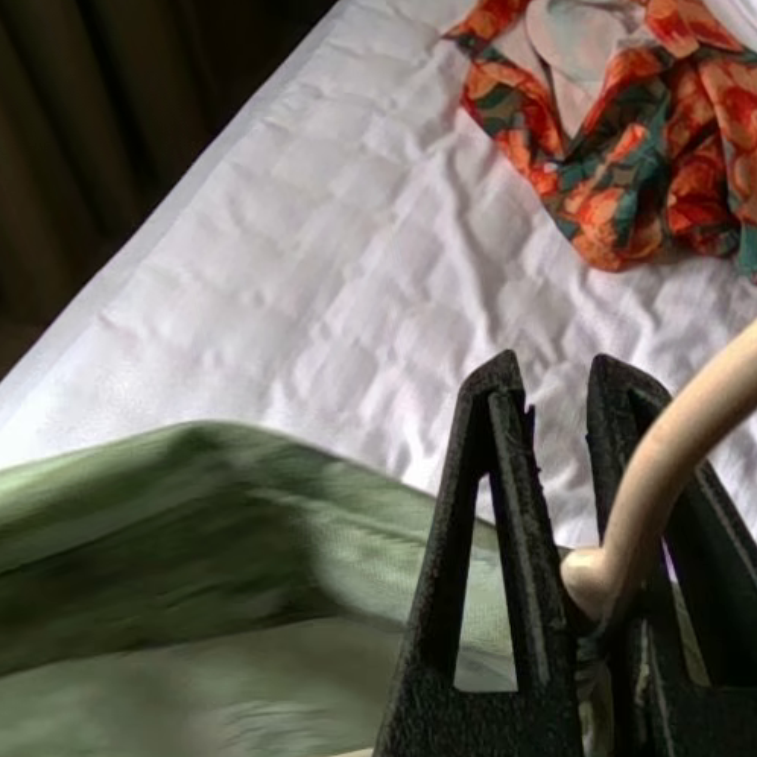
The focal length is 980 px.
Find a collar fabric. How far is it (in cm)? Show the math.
Position in the image: (703, 160)
Edges: (542, 200), (729, 35)
Span in pixels = √((729 - 542)² + (200 - 35)²) = 249 px
Actual span ≈ 22.0 cm
Depth = focal length × actual span / span in pixels = 980 × 22.0 / 249 = 86.6 cm
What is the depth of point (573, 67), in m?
0.92
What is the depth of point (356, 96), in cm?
98.3
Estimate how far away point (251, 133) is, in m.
0.96
